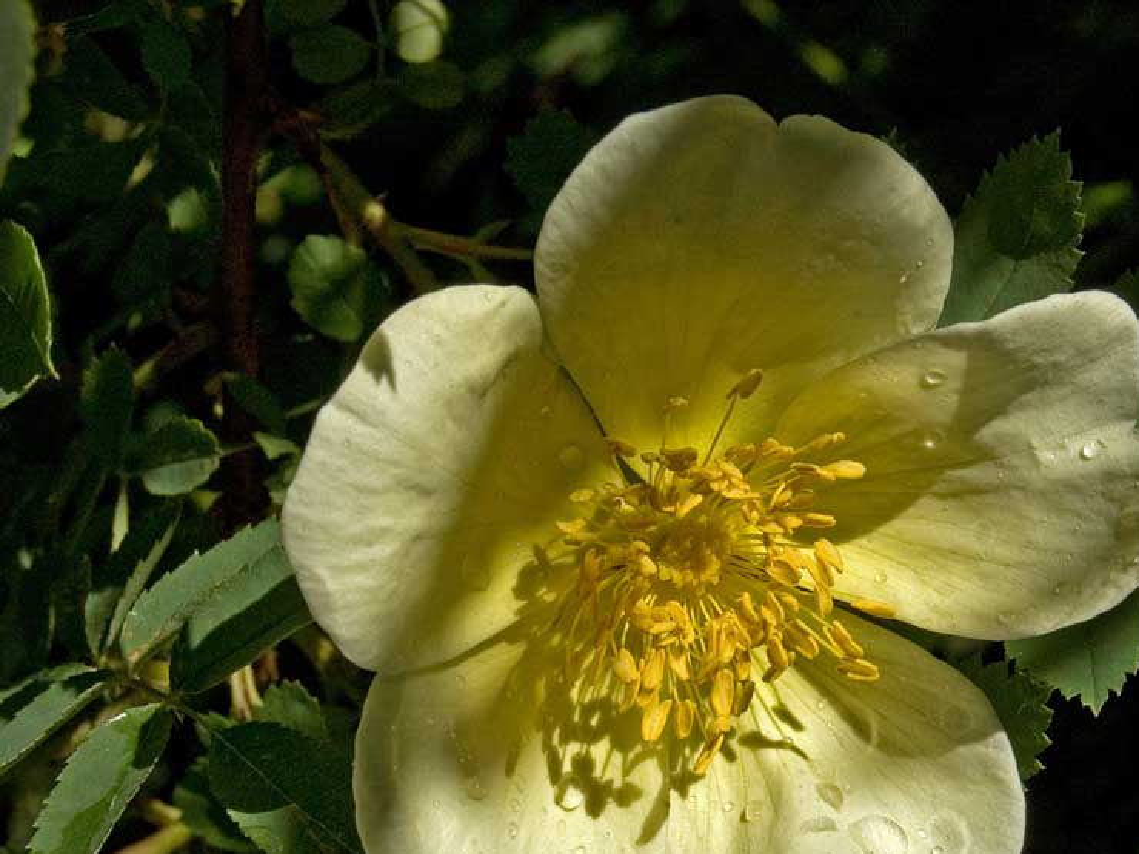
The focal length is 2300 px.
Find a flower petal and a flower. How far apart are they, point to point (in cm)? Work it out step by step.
Flower petal: at (731, 262), depth ≈ 14.7 cm
Flower: at (708, 553), depth ≈ 16.4 cm
Gap across the image ≈ 1.9 cm
Depth gap = 16.4 - 14.7 = 1.7 cm
Total distance = √(gap across the image² + depth gap²) = √(1.9² + 1.7²) = 2.5 cm
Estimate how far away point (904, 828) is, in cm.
15.4
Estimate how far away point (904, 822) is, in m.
0.155
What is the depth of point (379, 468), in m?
0.134
